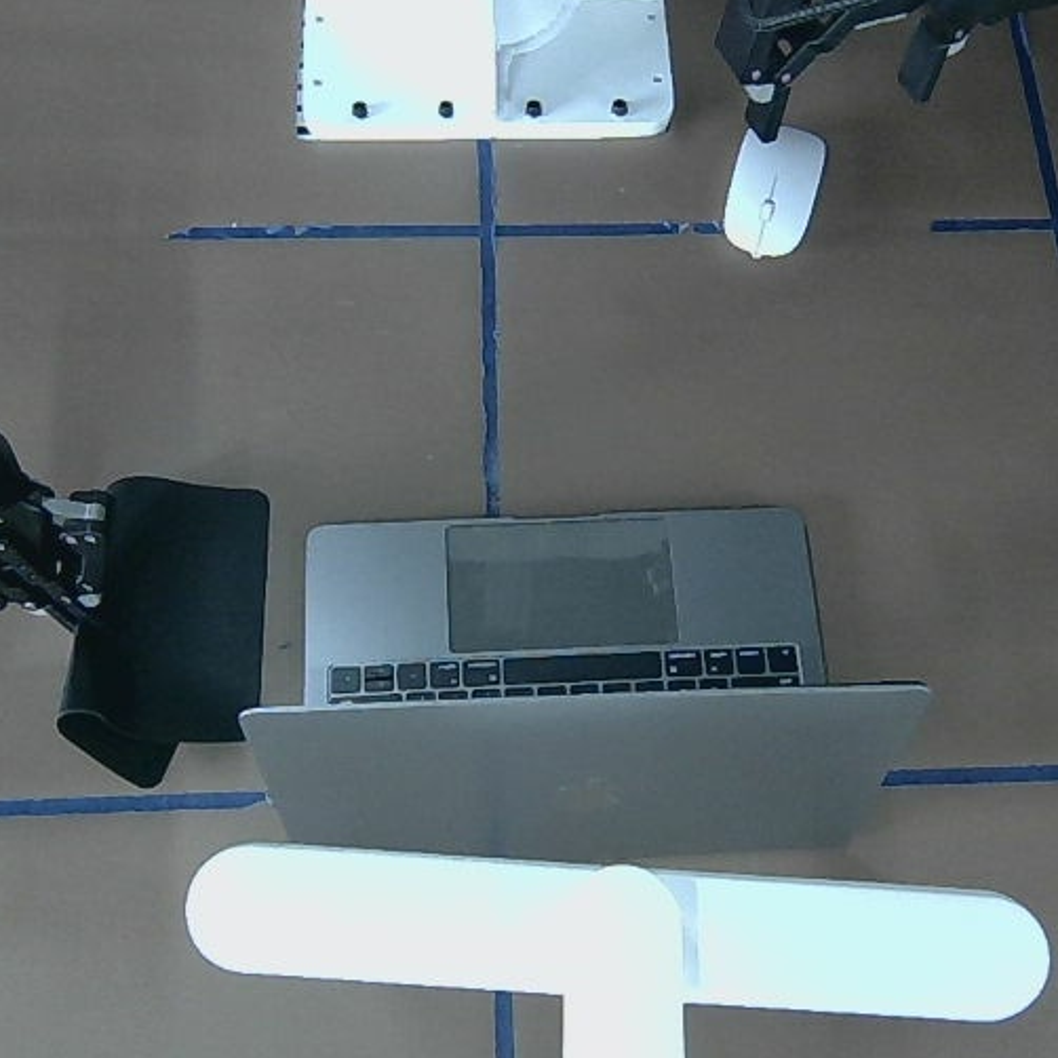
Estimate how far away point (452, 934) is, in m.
0.464
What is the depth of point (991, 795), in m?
0.846
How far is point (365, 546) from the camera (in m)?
0.886
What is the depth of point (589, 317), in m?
0.972
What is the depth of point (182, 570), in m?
0.876
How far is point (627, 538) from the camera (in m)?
0.891
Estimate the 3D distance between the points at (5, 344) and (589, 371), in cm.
37.7
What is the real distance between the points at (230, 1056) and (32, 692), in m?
0.244
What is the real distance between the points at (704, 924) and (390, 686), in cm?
41.6
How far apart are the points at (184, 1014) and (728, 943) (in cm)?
42.3
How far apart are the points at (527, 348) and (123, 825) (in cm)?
39.4
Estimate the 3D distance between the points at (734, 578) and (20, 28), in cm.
66.8
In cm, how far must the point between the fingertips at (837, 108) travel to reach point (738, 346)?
24.3
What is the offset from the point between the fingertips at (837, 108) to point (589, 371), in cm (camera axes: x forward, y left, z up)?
21.8, 12.7, -9.7
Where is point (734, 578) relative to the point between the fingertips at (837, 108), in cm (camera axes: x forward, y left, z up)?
14.5, 3.9, -23.5
